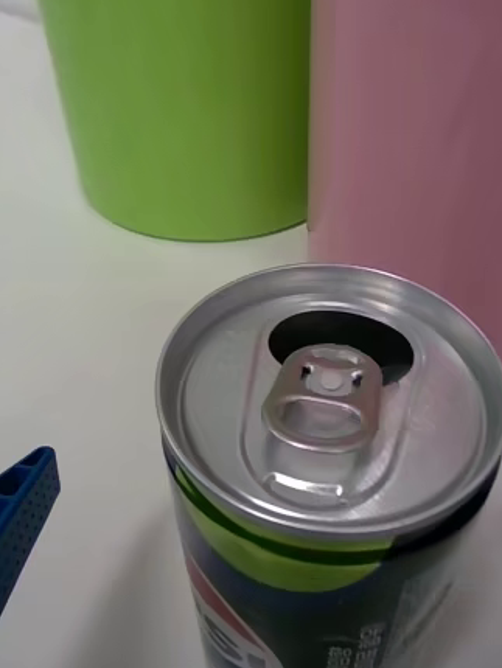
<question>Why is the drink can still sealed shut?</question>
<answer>The can isn't sealed; its mouth has already been opened.</answer>
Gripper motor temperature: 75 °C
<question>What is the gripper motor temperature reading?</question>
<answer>75 °C</answer>
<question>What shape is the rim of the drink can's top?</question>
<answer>Round, like a circle</answer>
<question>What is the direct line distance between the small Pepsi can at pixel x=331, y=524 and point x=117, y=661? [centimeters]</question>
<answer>roughly 11.4 centimetres</answer>
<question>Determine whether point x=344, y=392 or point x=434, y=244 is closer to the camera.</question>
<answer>point x=344, y=392</answer>
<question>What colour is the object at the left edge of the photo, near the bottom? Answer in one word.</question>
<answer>Blue</answer>
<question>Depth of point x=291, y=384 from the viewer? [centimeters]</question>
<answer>roughly 9.1 centimetres</answer>
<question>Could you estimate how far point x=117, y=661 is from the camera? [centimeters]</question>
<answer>roughly 16.1 centimetres</answer>
